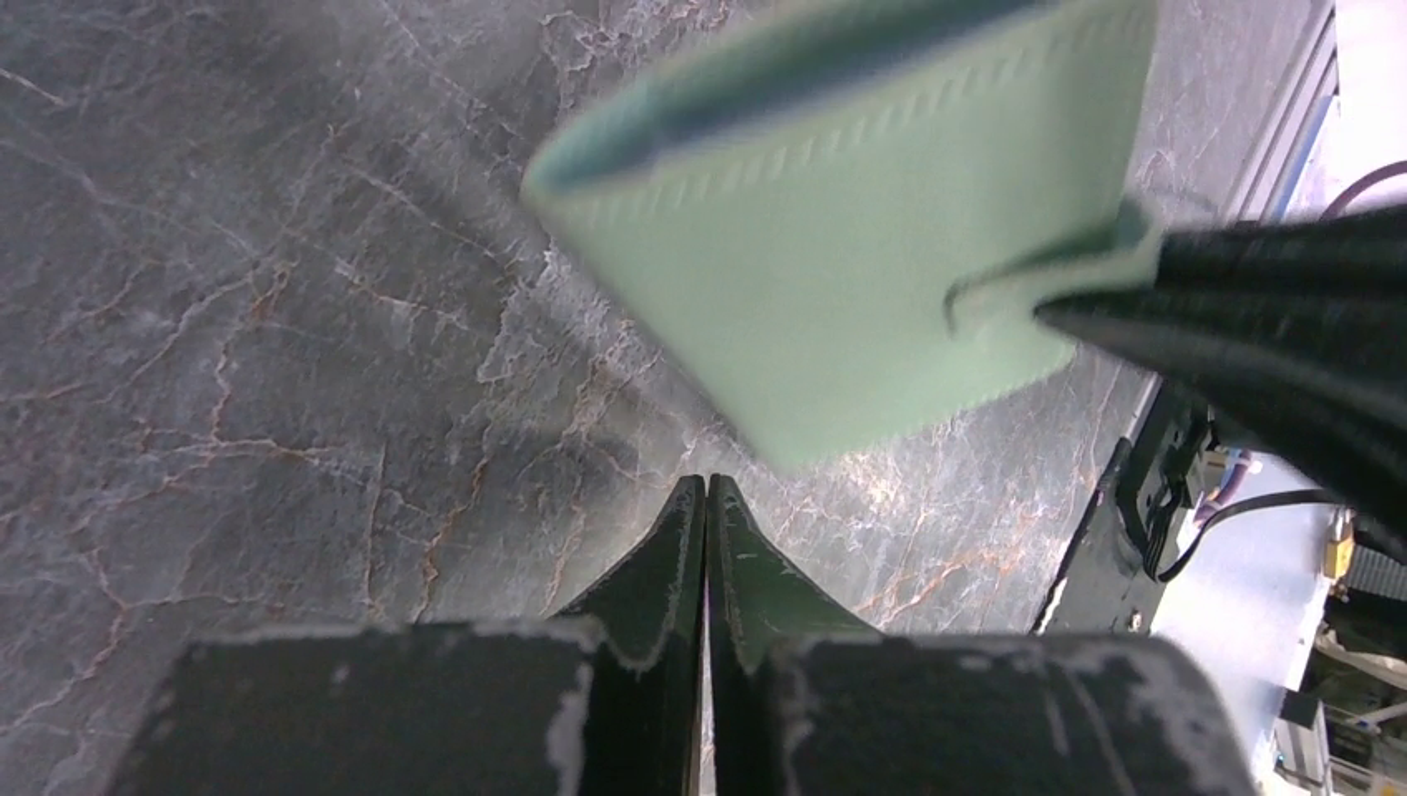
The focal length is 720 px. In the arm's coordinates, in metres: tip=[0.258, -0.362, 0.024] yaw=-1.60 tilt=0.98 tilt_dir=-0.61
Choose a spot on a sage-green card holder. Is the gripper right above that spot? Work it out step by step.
Sage-green card holder: pixel (837, 189)
Spot straight below the gripper: (665, 477)
Error right in the picture ~ -0.019 m, ignoring height (the point only appears right of the landing spot because of the viewpoint)
Error up in the picture ~ 0.051 m
Picture right, in the arm's axes = (cos(yaw), sin(yaw)) = (cos(-1.60), sin(-1.60)) = (-0.029, -1.000)
Picture up, in the arm's axes = (-sin(yaw), cos(yaw)) = (1.000, -0.029)
Move = error right * picture right + error up * picture up = -0.019 * (-0.029, -1.000) + 0.051 * (1.000, -0.029) = (0.052, 0.018) m
Goal = tip + move = (0.258, -0.362) + (0.052, 0.018) = (0.310, -0.344) m
Distance to move = sqrt(0.052**2 + 0.018**2) = 0.055 m
Lined up (within 0.02 m)? 0.055 >= 0.02, so no
